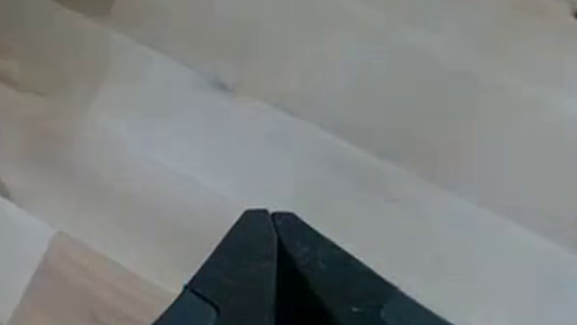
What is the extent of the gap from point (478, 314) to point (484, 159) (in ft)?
0.19

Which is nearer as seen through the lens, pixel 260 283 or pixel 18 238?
pixel 260 283

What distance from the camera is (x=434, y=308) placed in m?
0.25

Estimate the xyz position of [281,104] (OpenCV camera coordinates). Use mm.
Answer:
(-3, -24, 257)

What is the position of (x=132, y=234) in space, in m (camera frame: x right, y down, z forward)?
(-0.066, 0.030, 0.255)

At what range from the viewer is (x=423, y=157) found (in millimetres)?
254

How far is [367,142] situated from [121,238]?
0.11 meters

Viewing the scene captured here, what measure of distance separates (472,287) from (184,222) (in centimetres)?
11.5

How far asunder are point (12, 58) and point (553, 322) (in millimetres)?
247

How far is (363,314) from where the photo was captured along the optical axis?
7.0 centimetres

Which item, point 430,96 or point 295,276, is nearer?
point 295,276

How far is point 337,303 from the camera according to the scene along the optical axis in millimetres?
73

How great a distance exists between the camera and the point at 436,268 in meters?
0.25

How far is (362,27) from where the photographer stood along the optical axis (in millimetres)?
259

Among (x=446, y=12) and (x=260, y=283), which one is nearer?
(x=260, y=283)

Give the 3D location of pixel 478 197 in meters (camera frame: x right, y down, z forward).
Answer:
(0.073, 0.013, 0.252)

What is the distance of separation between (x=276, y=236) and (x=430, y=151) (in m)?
0.17

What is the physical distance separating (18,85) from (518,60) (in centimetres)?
21.1

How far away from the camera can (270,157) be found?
10.07 inches

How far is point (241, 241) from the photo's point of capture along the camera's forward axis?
91mm

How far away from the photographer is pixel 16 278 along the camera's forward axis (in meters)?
0.26
